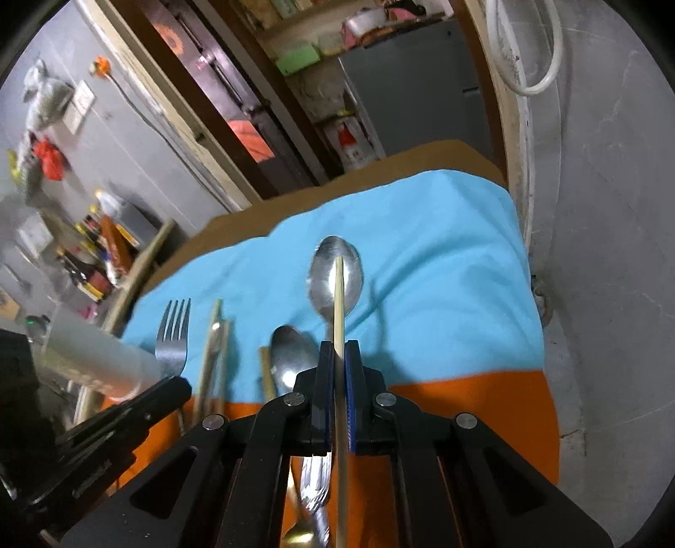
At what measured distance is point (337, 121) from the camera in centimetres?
135.5

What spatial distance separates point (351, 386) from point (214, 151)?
64.6 centimetres

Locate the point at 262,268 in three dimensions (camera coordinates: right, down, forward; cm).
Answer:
(-6.0, -1.1, 21.0)

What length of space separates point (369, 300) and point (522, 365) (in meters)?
0.098

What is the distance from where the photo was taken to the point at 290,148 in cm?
112.8

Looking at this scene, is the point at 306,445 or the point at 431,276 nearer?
the point at 306,445

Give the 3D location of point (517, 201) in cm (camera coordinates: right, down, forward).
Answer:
(51.3, -22.6, 57.1)

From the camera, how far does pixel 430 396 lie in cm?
11.3

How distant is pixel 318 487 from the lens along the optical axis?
0.104 m

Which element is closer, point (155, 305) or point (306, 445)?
point (306, 445)

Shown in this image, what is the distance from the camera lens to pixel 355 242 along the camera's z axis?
174 mm

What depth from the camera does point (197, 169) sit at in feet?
1.769

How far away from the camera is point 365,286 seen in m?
0.158

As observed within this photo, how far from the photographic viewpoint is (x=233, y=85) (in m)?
0.879

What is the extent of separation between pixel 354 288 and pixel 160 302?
0.845 ft

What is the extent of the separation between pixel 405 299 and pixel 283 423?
0.099m

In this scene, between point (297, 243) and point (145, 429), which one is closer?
point (145, 429)
